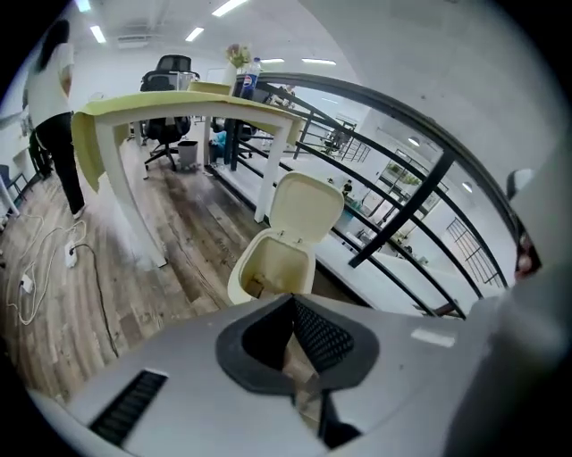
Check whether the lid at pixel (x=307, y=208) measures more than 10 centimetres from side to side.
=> Yes.
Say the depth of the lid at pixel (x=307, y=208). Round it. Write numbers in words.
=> Thirty-seven centimetres.
